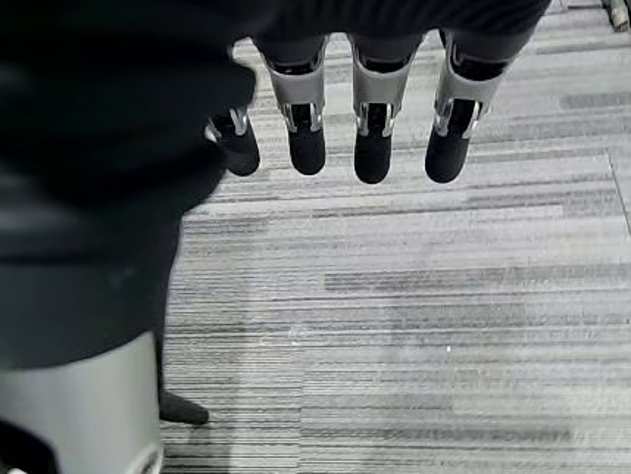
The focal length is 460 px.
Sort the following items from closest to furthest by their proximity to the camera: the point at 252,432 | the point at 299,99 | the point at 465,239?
the point at 299,99 < the point at 252,432 < the point at 465,239

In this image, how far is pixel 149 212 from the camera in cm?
6.3

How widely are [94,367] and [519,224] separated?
65.3 cm

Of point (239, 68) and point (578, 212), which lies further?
point (578, 212)

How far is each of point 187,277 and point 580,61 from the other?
2.350ft

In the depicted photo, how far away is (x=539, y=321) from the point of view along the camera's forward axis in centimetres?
56.6

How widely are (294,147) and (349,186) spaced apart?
533 millimetres

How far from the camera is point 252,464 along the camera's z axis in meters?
0.54

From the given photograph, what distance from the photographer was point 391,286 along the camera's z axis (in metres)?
0.62

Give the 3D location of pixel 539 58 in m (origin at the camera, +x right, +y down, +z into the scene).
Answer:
(0.372, -0.296, 0.783)

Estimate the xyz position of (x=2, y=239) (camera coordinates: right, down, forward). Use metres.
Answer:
(-0.036, 0.000, 0.055)

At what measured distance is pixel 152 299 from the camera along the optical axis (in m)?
0.07

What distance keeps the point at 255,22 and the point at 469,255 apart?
60.7cm

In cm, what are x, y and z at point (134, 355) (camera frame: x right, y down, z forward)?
(-2.9, 1.9, 7.5)

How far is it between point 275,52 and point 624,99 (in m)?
0.79

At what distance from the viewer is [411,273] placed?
2.061ft

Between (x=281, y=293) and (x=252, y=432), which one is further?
(x=281, y=293)

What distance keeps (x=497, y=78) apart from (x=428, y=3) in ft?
0.20

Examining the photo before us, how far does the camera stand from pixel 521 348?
55.4 cm

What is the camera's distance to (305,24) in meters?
0.08

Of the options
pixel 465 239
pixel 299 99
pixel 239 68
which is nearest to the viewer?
pixel 239 68

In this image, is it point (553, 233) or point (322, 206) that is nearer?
point (553, 233)

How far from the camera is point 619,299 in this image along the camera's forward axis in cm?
56.3
